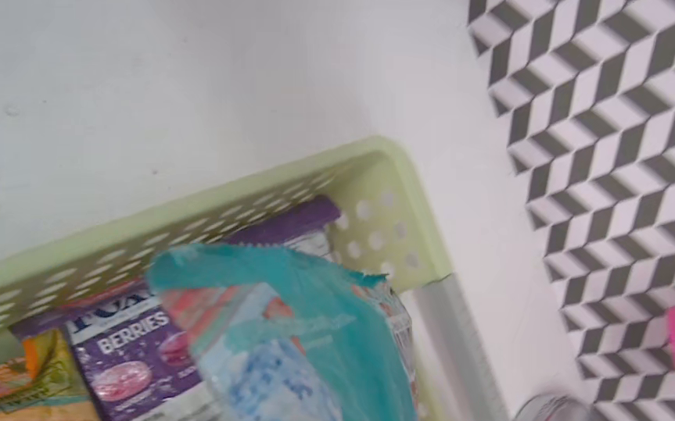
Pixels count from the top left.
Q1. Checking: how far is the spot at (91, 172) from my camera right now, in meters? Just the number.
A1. 0.247

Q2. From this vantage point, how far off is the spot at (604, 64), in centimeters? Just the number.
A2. 39.8

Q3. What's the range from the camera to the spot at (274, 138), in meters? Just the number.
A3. 0.325

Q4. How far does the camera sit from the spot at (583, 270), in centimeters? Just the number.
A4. 43.5

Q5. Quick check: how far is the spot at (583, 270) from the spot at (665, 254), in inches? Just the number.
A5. 2.5

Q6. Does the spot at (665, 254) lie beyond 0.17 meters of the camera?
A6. yep

